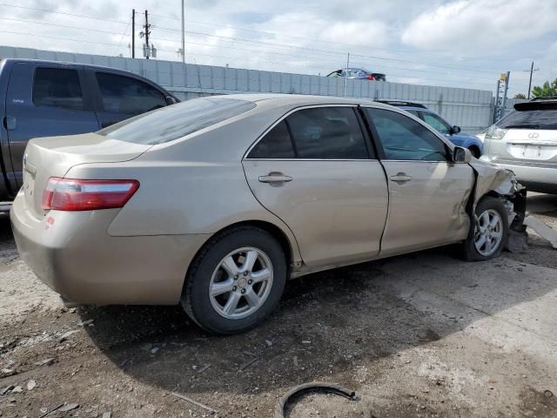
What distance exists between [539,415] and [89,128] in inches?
194

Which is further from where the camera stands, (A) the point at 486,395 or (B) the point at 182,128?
(B) the point at 182,128

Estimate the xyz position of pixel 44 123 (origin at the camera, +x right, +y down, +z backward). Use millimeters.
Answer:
(-2500, -917, -4914)

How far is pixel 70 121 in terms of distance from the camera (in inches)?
201

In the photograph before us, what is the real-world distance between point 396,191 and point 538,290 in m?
1.59

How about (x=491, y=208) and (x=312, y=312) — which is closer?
(x=312, y=312)

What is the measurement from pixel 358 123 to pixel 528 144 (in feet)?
14.1

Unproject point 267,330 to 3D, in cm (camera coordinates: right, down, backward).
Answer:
(-7, 82, -311)

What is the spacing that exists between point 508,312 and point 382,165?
1475 millimetres

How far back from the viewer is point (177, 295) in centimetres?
274

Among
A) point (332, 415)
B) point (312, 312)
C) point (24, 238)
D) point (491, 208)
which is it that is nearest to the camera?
point (332, 415)

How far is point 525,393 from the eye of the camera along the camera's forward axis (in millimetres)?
2527

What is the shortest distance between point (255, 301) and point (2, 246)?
316cm

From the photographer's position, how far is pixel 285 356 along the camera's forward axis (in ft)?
9.20

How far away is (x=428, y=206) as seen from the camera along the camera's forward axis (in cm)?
389

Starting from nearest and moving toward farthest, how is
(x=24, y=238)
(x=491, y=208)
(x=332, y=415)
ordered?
(x=332, y=415) < (x=24, y=238) < (x=491, y=208)

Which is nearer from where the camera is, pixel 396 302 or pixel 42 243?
pixel 42 243

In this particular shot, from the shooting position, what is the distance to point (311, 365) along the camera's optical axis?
2.71 metres

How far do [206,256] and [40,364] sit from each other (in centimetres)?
115

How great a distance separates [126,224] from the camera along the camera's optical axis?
2475 millimetres

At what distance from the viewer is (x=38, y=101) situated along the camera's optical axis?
495 centimetres

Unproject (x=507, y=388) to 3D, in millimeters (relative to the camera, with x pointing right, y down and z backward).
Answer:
(1277, 1001, -2559)

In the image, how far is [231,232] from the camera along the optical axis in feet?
9.28
